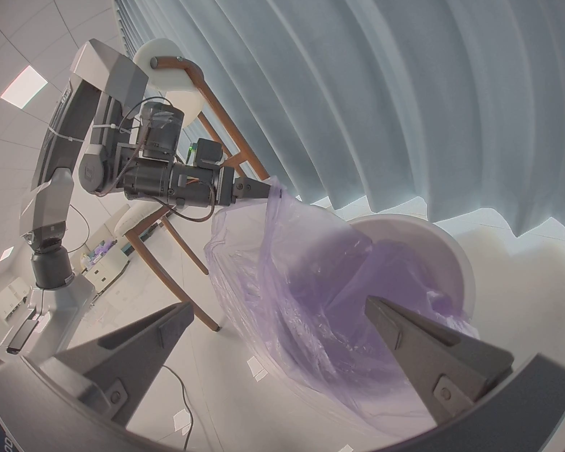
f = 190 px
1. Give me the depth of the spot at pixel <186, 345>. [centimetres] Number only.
58.7
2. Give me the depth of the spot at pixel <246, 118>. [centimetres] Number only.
73.2
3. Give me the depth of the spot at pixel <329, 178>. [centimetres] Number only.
63.4
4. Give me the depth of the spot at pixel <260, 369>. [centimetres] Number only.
39.7
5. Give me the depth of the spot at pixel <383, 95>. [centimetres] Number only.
35.2
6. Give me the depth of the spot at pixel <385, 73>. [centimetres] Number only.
31.8
